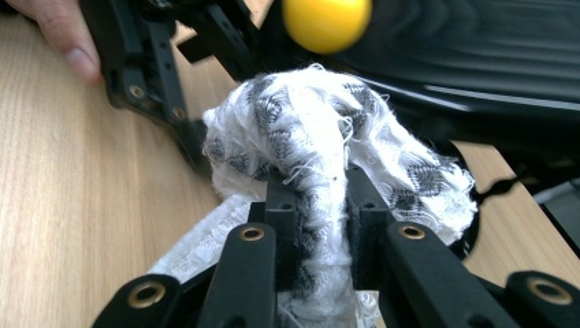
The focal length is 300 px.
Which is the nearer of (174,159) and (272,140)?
(272,140)

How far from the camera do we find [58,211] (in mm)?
151

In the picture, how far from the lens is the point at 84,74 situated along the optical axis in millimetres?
157

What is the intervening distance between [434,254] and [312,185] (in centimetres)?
3.4

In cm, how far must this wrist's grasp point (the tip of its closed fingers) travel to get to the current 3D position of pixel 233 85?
17.6

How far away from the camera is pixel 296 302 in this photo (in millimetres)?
78

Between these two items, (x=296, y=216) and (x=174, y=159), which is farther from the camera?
(x=174, y=159)

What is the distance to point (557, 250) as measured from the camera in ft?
1.181

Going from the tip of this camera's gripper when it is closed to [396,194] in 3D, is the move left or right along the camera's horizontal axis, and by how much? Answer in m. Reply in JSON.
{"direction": "right", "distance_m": 0.026}

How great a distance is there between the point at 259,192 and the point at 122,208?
0.104 m

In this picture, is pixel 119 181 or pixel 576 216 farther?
pixel 576 216

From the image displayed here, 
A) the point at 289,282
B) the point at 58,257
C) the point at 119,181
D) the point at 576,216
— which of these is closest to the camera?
the point at 289,282

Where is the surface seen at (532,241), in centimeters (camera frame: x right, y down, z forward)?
(28.5, 9.1, 34.6)

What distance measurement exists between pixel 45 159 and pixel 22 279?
0.064 metres

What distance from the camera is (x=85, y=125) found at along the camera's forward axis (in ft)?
0.597

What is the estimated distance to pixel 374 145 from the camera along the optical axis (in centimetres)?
9.5

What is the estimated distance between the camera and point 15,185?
14.9 centimetres

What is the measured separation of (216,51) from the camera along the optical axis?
0.166m

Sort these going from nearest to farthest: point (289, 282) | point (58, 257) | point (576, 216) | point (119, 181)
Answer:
point (289, 282)
point (58, 257)
point (119, 181)
point (576, 216)

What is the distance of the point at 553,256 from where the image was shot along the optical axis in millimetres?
349

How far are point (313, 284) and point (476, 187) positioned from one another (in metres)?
0.352

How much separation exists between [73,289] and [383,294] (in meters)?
0.141

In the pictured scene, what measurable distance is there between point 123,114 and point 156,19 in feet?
0.247

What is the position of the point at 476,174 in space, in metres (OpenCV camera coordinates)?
(0.236, 0.013, 0.372)

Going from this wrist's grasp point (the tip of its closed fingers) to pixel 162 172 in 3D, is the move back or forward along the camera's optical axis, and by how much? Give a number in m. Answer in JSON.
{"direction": "forward", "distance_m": 0.075}

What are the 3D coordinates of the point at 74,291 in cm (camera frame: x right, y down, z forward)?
(-9.9, 5.9, 13.6)

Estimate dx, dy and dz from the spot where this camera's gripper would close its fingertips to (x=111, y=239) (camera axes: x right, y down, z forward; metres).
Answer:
(-0.102, 0.033, 0.042)
